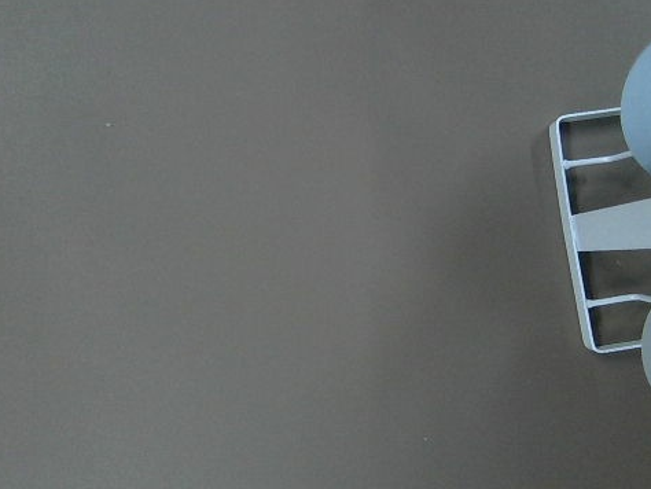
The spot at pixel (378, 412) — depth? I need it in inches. roughly 14.1 inches
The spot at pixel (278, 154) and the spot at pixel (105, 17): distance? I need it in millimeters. roughly 131 millimeters
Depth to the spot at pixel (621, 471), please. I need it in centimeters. roughly 34.9 centimeters
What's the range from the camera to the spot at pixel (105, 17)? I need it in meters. roughly 0.378 meters
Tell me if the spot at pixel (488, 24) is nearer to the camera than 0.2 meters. no
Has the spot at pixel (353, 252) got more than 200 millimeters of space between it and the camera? yes
